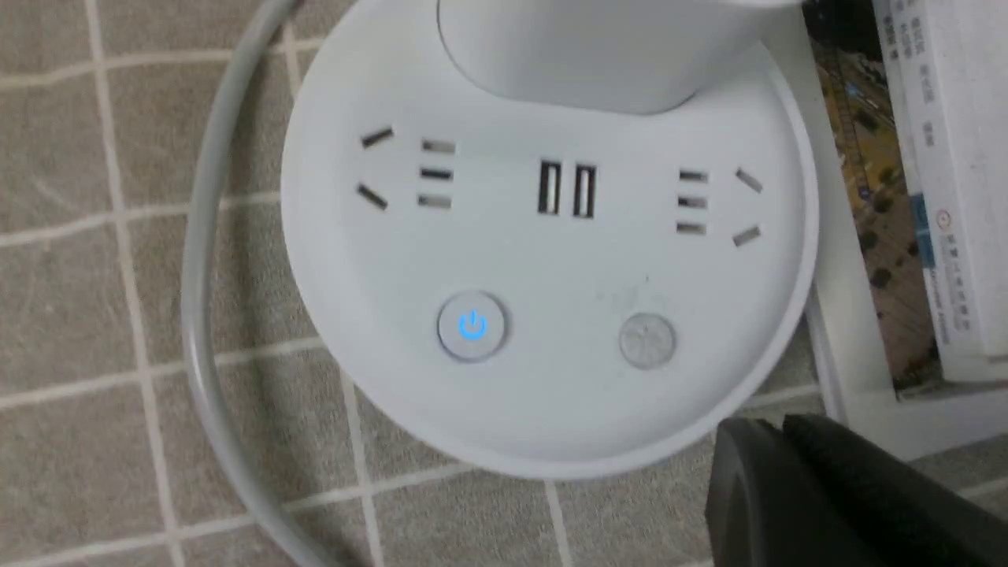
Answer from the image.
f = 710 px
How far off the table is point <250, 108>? 0 mm
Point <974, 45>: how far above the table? 31 mm
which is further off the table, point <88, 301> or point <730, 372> point <730, 372>
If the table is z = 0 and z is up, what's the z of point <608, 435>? 26 mm
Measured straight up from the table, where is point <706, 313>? 25 mm
